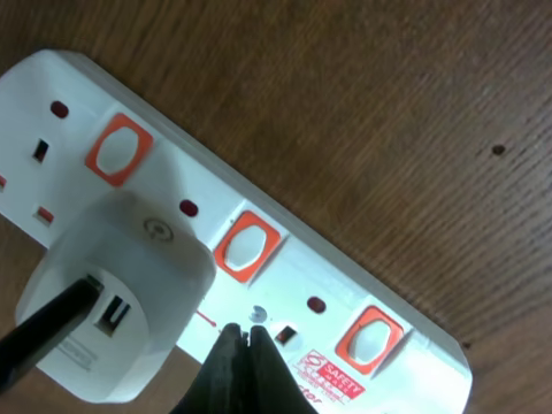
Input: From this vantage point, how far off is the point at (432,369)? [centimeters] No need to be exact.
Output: 14 cm
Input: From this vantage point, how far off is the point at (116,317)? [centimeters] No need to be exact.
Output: 10 cm
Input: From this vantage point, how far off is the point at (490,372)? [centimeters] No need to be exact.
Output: 16 cm
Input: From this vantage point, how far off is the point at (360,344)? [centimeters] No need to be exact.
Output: 13 cm
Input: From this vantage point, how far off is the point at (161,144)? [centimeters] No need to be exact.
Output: 13 cm
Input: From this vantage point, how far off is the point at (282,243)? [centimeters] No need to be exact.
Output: 13 cm
